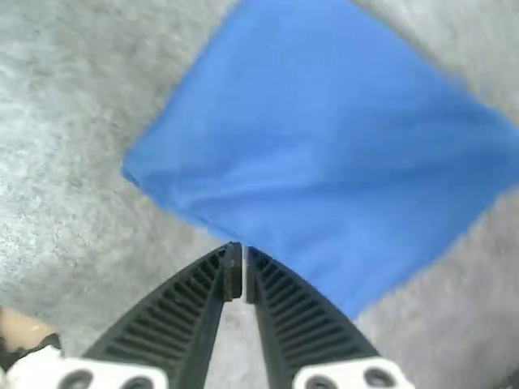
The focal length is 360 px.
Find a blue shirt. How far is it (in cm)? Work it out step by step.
Position in the image: (324, 162)
Edge pixels: (196, 61), (449, 243)
Size in pixels = √((449 − 196)² + (243 − 61)²) = 312 px
Real size ≈ 18.6 cm
Distance = focal length × real size / size in pixels = 360 × 18.6 / 312 = 21.5 cm
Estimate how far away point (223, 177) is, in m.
0.219
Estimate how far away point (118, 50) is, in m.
0.200
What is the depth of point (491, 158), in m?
0.213
